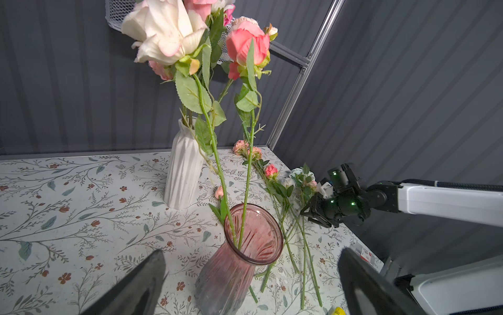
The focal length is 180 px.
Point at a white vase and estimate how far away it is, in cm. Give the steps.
Pixel: (186, 159)
Opposite edges: (170, 162), (201, 167)
Size in pixels = √((201 − 170)² + (167 − 162)²) = 31 px
Actual size ≈ 7.6 cm
Depth = focal length × actual size ÷ size in pixels = 180 × 7.6 ÷ 31 = 44.1 cm
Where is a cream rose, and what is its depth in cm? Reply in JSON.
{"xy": [166, 30], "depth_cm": 16.6}
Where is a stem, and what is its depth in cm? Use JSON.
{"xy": [212, 131], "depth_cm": 22.5}
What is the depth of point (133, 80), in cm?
52.0
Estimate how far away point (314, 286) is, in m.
0.48
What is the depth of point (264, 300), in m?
0.40
